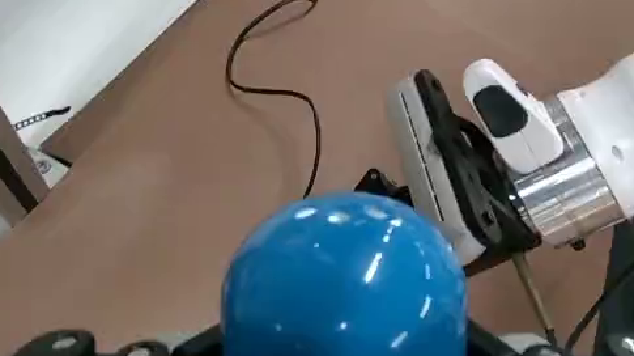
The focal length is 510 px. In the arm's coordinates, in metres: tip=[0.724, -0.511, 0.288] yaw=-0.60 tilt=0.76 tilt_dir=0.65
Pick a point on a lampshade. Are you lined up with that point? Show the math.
Lampshade: at (344, 297)
Spot straight below the gripper: (362, 293)
Gap right in the picture ≈ -0.015 m
Gap up in the picture ≈ -0.016 m
Picture right, in the arm's axes = (cos(yaw), sin(yaw)) = (cos(-0.60), sin(-0.60)) = (0.825, -0.565)
Picture up, in the arm's axes = (-sin(yaw), cos(yaw)) = (0.565, 0.825)
Move = gap right × picture right + gap up × picture up = -0.015 × (0.825, -0.565) + (-0.016) × (0.565, 0.825) = (-0.021, -0.005) m
Goal = tip + move = (0.724, -0.511) + (-0.021, -0.005) = (0.703, -0.516) m
Distance to move = √((-0.021)² + (-0.005)²) = 0.022 m
Lined up (within 0.02 m)? 0.022 ≥ 0.02, so no
